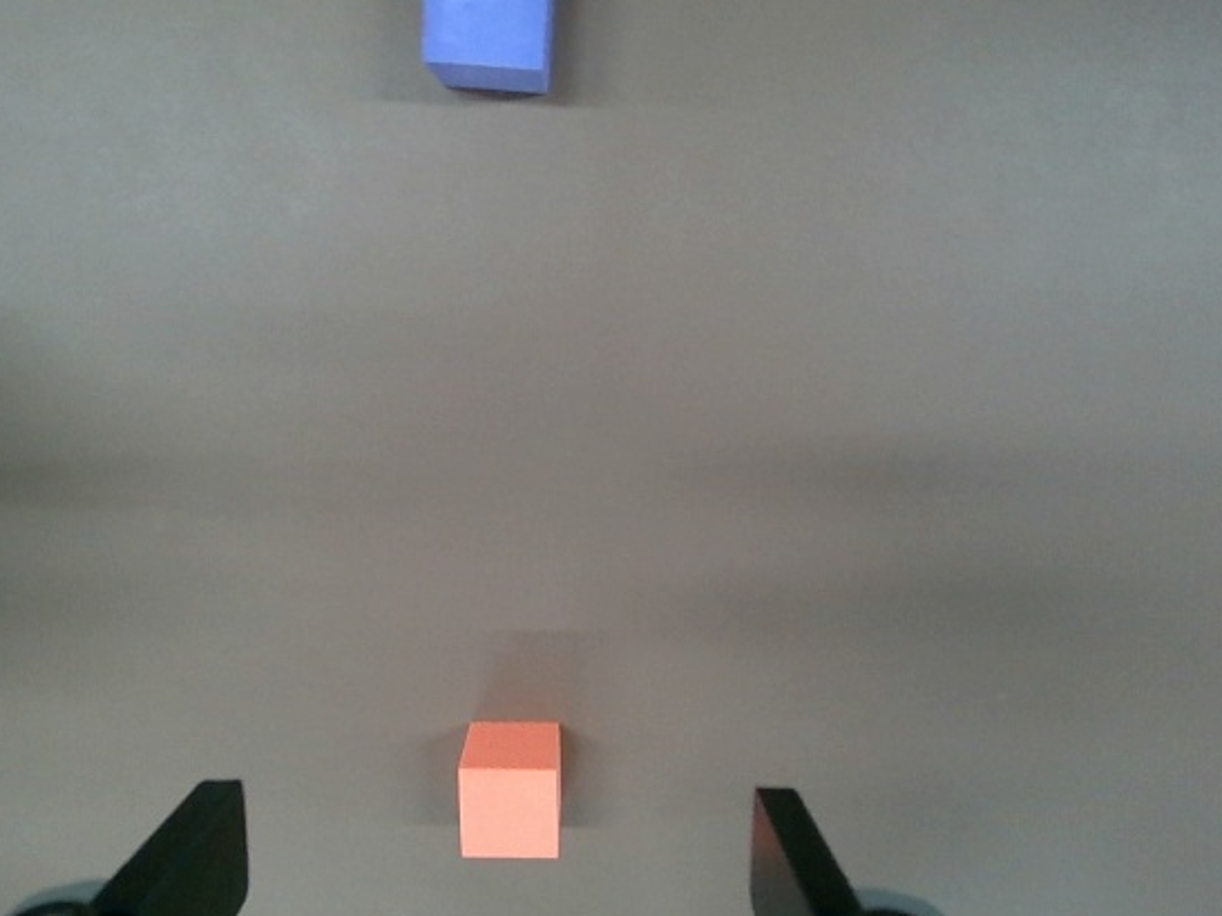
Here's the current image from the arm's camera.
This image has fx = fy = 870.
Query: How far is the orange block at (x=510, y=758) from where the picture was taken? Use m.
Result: 0.539
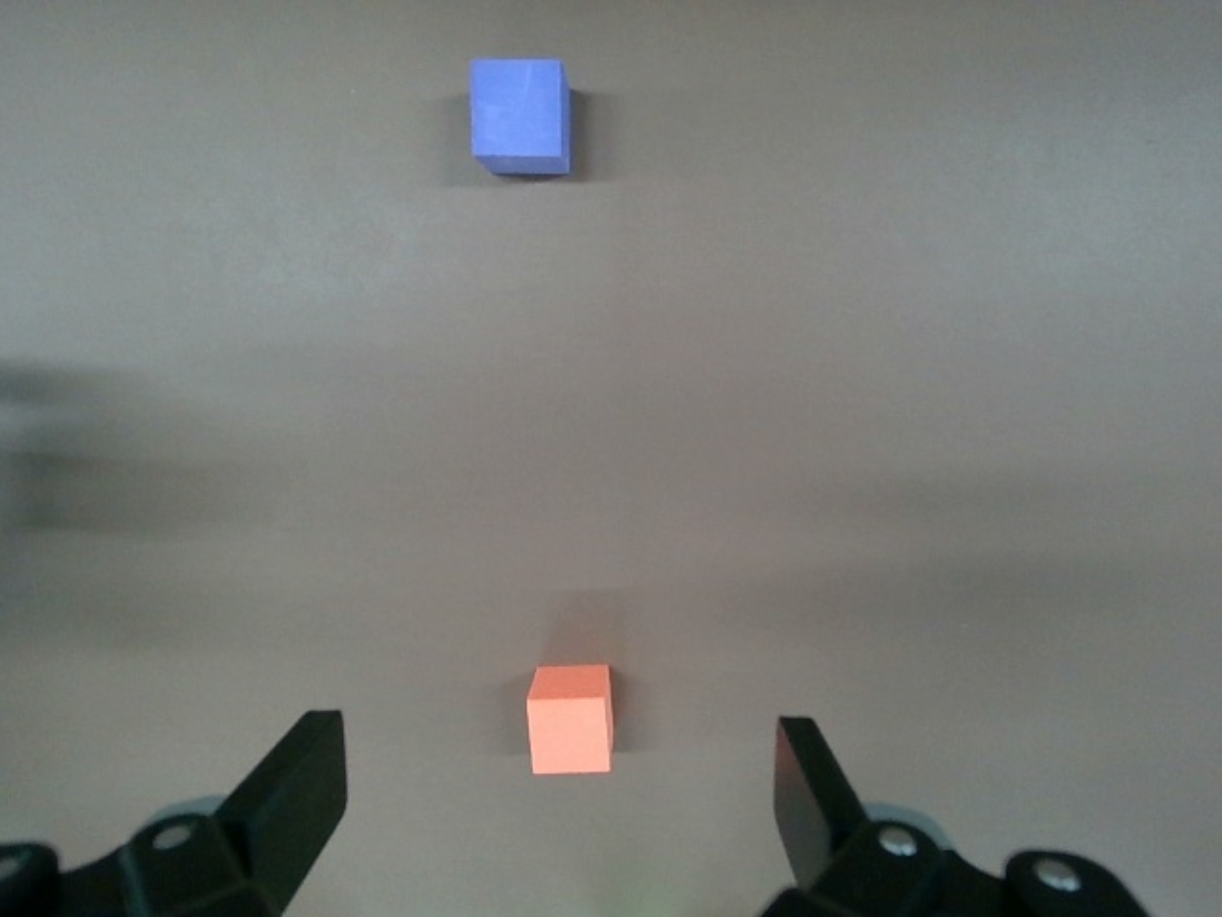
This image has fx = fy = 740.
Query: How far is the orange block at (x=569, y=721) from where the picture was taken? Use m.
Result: 0.567
